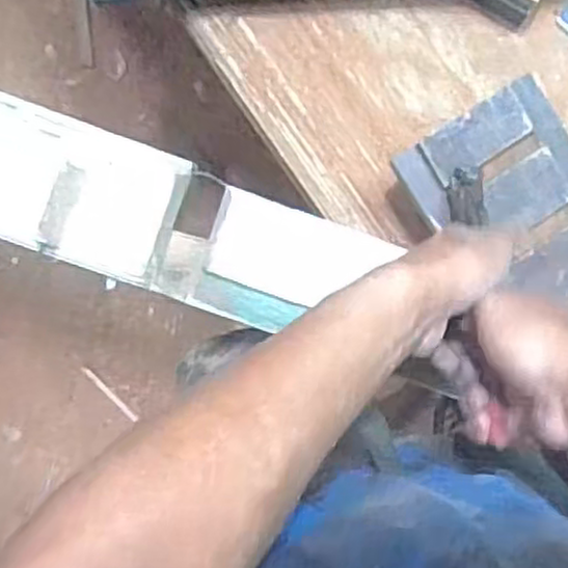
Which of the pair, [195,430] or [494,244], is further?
[494,244]

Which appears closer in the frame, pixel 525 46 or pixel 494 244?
pixel 494 244

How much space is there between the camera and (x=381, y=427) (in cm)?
49.4

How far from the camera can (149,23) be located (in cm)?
129.7

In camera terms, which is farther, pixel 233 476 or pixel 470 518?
pixel 470 518

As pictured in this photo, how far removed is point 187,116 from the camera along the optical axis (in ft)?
4.323

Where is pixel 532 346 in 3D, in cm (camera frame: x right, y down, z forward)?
(13.3, 3.3, 39.7)

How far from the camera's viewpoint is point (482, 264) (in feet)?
1.435

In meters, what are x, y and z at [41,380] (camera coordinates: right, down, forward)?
(-0.403, 0.162, 1.349)

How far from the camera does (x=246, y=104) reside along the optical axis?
0.714m

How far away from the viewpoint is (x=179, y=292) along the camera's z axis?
2.215 feet

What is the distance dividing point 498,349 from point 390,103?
1.174 feet

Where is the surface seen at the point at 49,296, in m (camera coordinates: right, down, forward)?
(-0.387, 0.020, 1.335)

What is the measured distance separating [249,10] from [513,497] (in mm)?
506

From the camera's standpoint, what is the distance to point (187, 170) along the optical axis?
669mm

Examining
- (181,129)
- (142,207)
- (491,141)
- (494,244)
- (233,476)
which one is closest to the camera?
(233,476)

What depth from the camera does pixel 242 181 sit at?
1.331 metres

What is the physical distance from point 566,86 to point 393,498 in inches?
18.57

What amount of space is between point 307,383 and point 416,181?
29.5cm

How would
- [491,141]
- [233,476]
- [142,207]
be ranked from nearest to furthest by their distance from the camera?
[233,476], [491,141], [142,207]

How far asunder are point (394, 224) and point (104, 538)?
1.547 ft

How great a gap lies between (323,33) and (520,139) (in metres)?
0.225

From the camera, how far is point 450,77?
697mm
